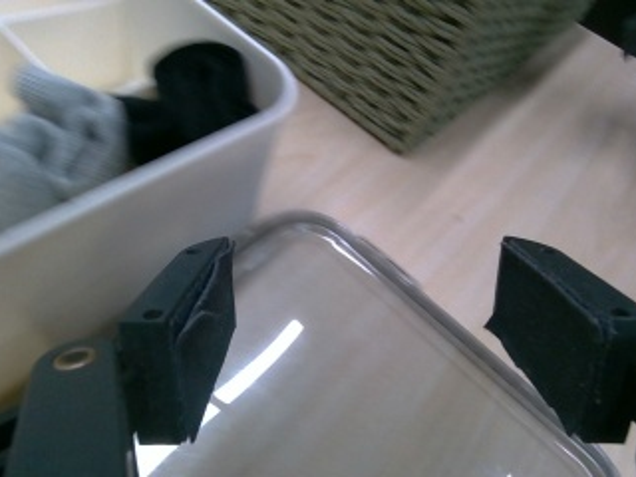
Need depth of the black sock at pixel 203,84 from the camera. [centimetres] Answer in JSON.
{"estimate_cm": 16.6}
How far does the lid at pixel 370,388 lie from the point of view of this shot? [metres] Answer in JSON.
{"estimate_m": 0.181}
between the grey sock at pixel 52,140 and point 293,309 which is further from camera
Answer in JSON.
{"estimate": "point 293,309"}
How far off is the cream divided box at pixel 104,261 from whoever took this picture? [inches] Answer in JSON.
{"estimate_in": 5.4}
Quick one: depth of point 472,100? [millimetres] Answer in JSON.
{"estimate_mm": 317}
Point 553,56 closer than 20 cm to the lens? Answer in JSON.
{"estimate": false}
